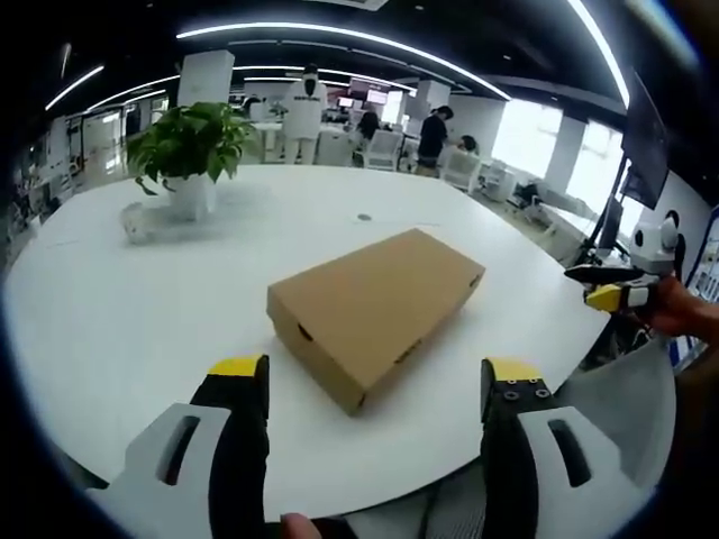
Estimate the distance between the camera and the closed brown cardboard shoe box at (376, 309).
(1) 0.441 metres
(2) 0.146 metres
(3) 0.253 metres
(4) 0.768 metres
=> (3)
How far back from the lens is the potted plant at (185, 152)?
(1) 0.592 metres
(2) 0.360 metres
(3) 0.220 metres
=> (2)
Is the spot at pixel (279, 352) more remote from the camera than the spot at pixel (376, 90)?
(1) Yes
(2) No
=> (2)
What's farther from the viewpoint: the spot at pixel (230, 367) or the spot at pixel (512, 113)?
(1) the spot at pixel (230, 367)
(2) the spot at pixel (512, 113)
=> (2)
Please report the distance between the lens and the spot at pixel (457, 291).
(1) 1.429 metres
(2) 0.140 metres
(3) 0.659 metres
(4) 0.304 metres
=> (4)
Say the depth of the spot at pixel (337, 414).
(1) 0.064 metres
(2) 0.120 metres
(3) 0.224 metres
(4) 0.035 metres
=> (3)
Estimate how far the closed brown cardboard shoe box at (376, 309) lies from the spot at pixel (291, 451) in the physical scene.
(1) 0.377 metres
(2) 0.186 metres
=> (2)
